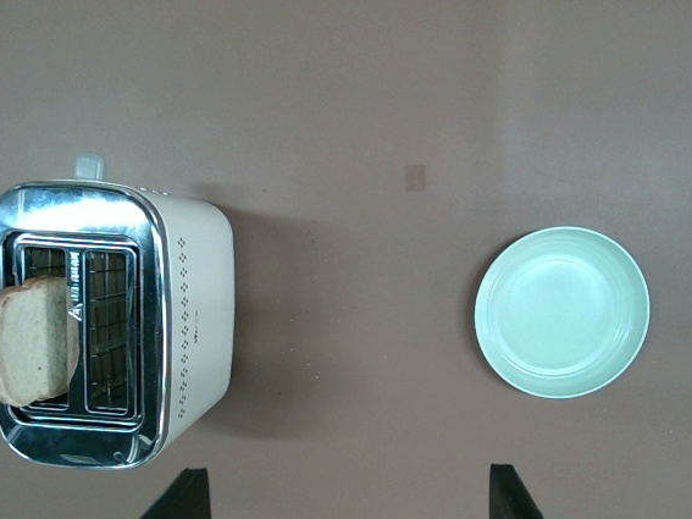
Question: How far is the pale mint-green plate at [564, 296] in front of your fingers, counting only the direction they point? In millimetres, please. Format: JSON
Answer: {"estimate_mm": 390}

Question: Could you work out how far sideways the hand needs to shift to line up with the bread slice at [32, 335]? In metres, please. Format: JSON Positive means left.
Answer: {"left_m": 0.276}

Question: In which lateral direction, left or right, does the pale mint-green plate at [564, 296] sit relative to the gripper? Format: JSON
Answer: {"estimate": "right"}

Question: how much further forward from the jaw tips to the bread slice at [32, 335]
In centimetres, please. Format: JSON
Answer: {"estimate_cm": 22.0}

